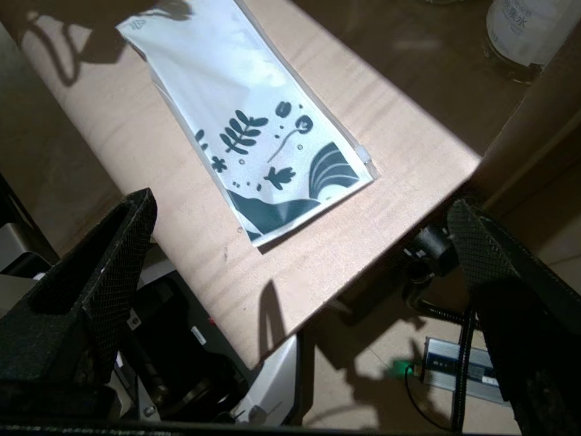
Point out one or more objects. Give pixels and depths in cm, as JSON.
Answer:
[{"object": "printed bag", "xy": [251, 130], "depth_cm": 28.9}]

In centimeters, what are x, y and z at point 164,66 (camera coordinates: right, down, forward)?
(-10.9, -13.0, 32.6)

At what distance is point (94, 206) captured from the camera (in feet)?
4.120

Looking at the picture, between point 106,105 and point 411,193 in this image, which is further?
point 106,105

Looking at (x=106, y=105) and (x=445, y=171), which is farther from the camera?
(x=106, y=105)

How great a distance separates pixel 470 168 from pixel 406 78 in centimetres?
7.9

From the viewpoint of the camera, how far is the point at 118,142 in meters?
0.312

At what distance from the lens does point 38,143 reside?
1.386 metres

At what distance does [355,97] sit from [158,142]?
15.5cm

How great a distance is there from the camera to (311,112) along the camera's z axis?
28.3cm

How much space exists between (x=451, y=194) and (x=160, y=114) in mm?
228

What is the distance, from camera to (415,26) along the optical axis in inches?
11.33

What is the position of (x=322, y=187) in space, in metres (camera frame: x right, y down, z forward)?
(0.021, -0.020, 0.262)

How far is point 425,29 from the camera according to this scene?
0.935 feet

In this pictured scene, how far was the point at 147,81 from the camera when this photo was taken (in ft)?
1.067

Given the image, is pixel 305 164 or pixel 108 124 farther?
pixel 108 124

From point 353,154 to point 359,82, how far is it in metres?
0.059

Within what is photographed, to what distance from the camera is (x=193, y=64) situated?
321mm
